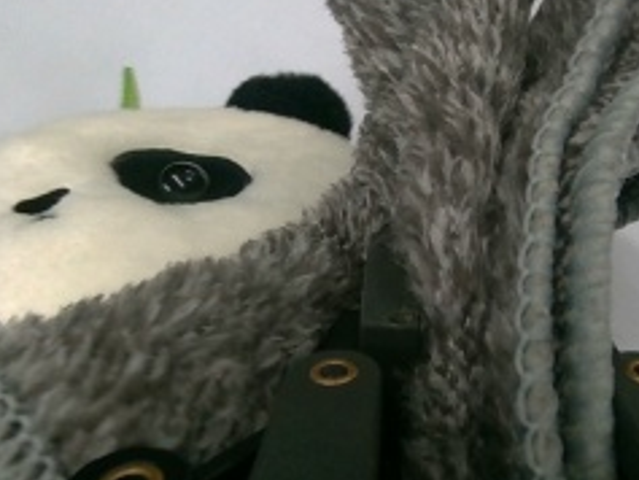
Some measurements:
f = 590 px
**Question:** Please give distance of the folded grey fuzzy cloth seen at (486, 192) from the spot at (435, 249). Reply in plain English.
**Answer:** My estimate is 1.0 centimetres.

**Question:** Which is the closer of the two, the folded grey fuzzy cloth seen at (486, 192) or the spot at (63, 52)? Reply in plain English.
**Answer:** Closer: the folded grey fuzzy cloth seen at (486, 192)

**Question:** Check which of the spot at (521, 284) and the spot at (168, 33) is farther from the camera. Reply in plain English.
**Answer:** My answer is the spot at (168, 33).

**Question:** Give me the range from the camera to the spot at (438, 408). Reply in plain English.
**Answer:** I'd estimate 7.4 centimetres.

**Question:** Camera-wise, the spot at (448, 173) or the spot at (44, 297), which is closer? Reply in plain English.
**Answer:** The spot at (448, 173) is closest.

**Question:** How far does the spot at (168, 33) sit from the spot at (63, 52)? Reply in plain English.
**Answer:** Around 5.7 centimetres.

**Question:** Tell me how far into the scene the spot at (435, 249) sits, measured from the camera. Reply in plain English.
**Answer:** Around 7.9 centimetres.

